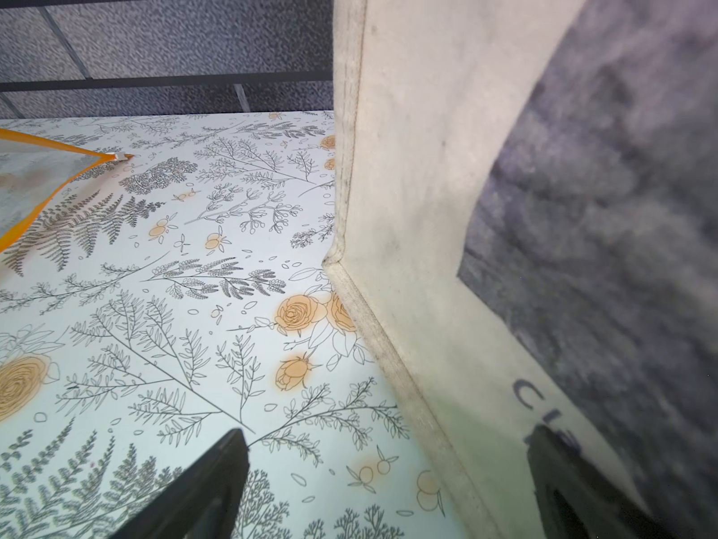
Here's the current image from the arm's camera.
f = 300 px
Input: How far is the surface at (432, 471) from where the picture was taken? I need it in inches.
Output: 5.6
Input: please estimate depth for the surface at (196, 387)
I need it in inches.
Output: 7.3
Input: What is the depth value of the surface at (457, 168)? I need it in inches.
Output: 3.5
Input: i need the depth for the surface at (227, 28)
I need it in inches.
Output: 15.4
